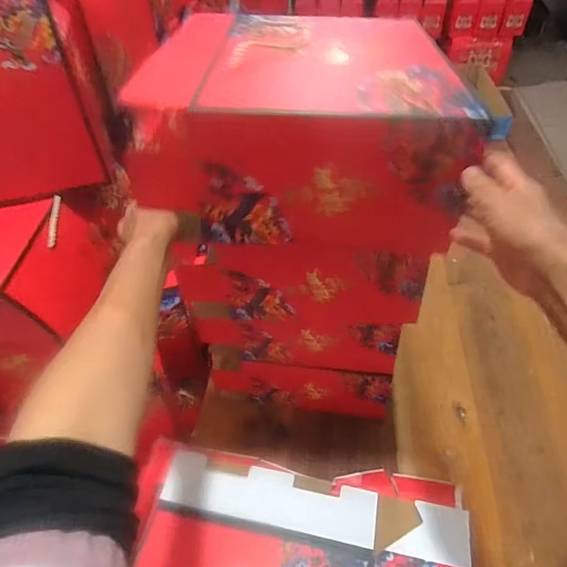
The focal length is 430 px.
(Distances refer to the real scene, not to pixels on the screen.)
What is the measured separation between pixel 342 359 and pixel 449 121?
1.363 ft

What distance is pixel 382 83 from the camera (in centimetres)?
40.7

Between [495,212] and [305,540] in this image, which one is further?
[305,540]

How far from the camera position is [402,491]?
706 millimetres

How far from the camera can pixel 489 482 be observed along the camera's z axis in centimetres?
72.6

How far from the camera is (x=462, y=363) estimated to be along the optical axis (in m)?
0.88

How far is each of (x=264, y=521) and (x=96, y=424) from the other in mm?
536

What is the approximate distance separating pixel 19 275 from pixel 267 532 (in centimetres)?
52.0

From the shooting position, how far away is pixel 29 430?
22.2 cm

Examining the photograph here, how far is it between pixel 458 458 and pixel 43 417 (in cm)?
72.2

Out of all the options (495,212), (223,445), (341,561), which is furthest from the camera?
(223,445)

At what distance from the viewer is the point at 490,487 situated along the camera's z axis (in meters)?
0.72

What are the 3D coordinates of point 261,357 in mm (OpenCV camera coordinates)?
(-36, 122, 699)

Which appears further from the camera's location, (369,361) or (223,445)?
(223,445)

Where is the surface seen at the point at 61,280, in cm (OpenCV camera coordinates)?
(-26.7, -0.4, 51.6)

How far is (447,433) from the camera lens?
0.79 m

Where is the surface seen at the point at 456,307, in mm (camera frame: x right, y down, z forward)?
(403, 56, 991)

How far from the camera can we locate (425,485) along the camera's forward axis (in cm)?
70.3

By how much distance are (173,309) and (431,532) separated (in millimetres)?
570

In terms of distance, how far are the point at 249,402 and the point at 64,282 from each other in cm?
42.7

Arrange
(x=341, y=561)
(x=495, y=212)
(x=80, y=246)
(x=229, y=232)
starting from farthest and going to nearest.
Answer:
(x=341, y=561)
(x=80, y=246)
(x=229, y=232)
(x=495, y=212)

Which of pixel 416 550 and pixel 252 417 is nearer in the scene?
pixel 416 550

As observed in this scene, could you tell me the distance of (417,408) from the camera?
81.7 cm
